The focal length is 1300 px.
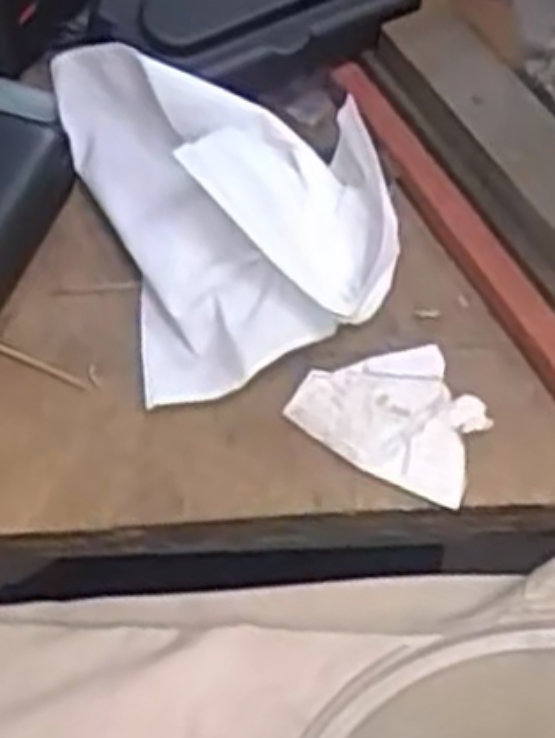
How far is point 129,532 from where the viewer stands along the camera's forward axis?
1.197ft

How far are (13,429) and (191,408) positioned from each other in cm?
5.2

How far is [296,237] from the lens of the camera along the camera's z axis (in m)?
0.382

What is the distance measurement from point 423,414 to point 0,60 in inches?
7.50

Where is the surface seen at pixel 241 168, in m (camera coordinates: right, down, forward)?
(-0.011, -0.059, 0.385)

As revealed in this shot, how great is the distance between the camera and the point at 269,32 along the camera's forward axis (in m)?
0.415

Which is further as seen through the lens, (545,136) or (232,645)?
(545,136)

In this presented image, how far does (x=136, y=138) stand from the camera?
0.416 m

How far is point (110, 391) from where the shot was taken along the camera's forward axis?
38.4 centimetres

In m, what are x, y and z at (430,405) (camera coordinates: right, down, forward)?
(0.043, 0.010, 0.377)

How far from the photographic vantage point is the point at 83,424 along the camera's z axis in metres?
0.377

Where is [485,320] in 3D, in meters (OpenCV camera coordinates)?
(0.062, -0.015, 0.404)

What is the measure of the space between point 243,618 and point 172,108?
0.154 meters

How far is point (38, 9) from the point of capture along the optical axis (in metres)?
0.443

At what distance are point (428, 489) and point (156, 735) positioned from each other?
99mm

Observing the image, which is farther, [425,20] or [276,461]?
[425,20]

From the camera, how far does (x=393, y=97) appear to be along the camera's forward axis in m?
0.434

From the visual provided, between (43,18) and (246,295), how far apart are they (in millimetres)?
143

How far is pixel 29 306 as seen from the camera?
1.323ft

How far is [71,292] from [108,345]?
0.96 inches

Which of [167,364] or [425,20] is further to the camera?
[425,20]
